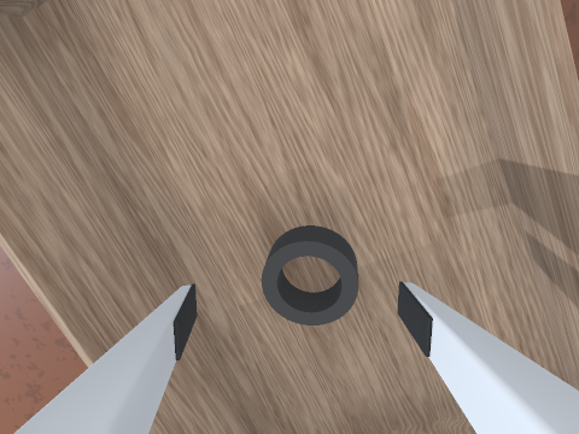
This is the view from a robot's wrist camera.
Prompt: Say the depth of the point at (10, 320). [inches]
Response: Somewhere near 10.6 in.

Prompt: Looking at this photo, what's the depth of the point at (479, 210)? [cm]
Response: 20.1 cm, roughly.

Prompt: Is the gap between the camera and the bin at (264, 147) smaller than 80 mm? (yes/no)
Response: No.

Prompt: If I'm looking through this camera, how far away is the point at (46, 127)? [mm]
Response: Looks like 182 mm.

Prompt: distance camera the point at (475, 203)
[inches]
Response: Looks like 7.9 in.

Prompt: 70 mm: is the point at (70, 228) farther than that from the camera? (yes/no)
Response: Yes.

